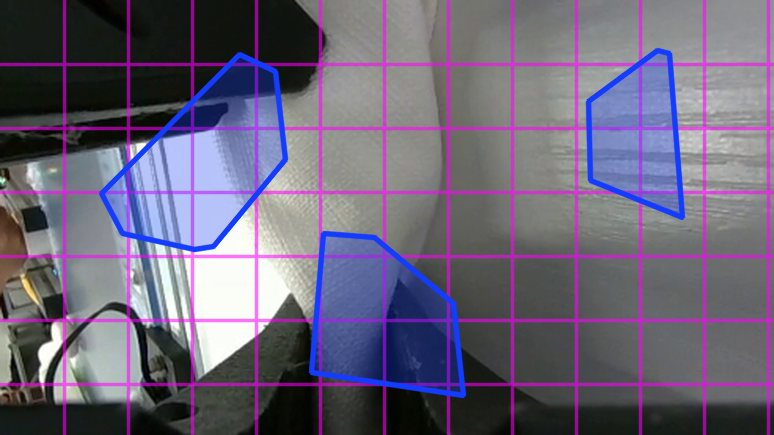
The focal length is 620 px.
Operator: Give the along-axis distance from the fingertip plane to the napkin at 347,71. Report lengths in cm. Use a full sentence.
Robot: Along the tool axis, the napkin at 347,71 sits beyond the tool tip by 1.4 cm.
